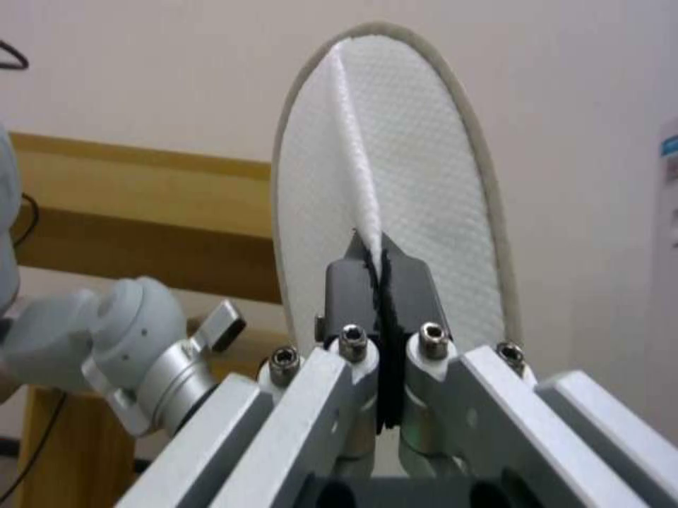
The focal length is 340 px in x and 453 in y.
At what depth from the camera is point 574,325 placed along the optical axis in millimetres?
1259

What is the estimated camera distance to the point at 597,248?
1.272m

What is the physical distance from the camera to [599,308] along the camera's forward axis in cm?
126.0

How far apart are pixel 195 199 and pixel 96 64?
998mm

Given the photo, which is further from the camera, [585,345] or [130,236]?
[585,345]

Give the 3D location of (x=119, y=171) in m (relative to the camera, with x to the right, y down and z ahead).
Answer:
(-0.392, -0.111, 0.608)

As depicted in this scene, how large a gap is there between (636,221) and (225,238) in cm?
146.4

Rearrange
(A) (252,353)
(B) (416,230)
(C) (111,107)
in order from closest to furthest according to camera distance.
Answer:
1. (B) (416,230)
2. (A) (252,353)
3. (C) (111,107)

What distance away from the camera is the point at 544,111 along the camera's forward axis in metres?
1.298

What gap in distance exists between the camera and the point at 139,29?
48.57 inches

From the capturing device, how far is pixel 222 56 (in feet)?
4.003

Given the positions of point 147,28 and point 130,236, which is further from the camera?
point 147,28

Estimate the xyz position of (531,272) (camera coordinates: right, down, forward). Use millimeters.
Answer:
(710, 52, 1271)

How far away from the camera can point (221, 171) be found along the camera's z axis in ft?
1.973

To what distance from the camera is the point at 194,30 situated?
1.224m

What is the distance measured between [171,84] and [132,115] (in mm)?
163

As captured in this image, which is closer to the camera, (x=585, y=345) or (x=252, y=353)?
(x=252, y=353)

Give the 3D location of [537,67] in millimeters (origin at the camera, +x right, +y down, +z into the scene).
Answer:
(751, -535, 1303)

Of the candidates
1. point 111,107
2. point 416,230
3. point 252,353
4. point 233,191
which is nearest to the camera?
point 416,230

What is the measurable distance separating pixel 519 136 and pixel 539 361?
0.633 metres

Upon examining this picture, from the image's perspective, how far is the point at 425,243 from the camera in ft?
0.516

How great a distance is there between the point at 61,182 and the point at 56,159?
1.31 inches

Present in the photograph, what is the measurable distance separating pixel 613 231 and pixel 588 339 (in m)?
0.318
